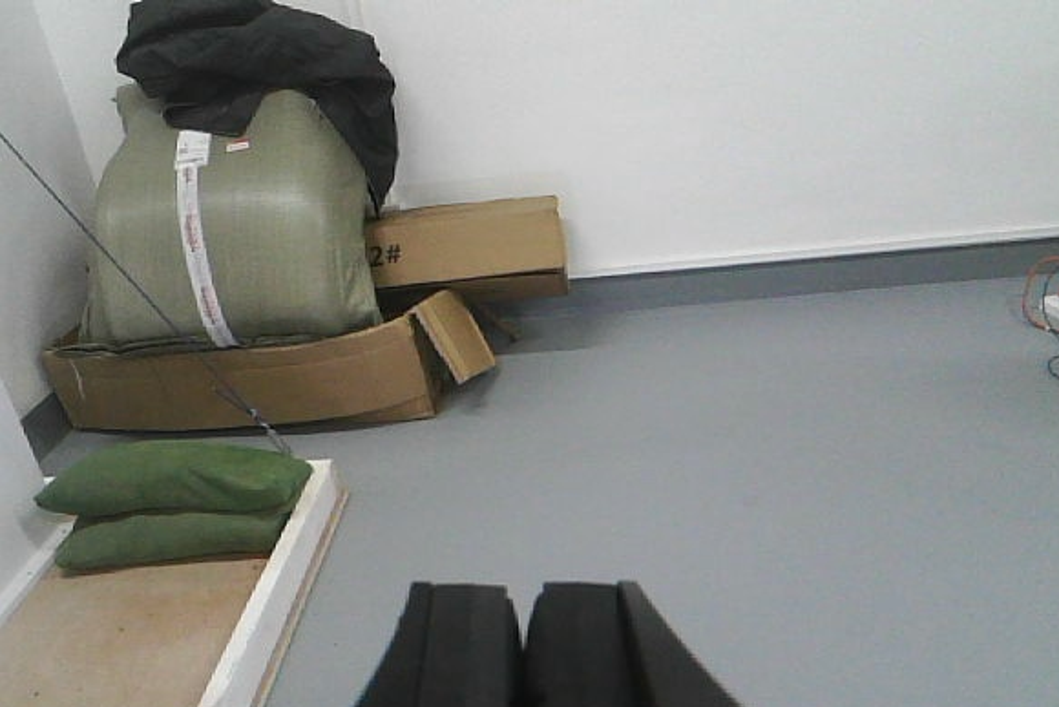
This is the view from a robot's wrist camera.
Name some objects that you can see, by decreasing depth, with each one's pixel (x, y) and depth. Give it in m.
brown cardboard box: [503, 249], 2.168 m
brown cardboard box: [397, 369], 2.018 m
black jacket: [212, 63], 1.982 m
green sandbag: [283, 203], 1.922 m
green sandbag: [136, 539], 1.654 m
green sandbag: [130, 477], 1.636 m

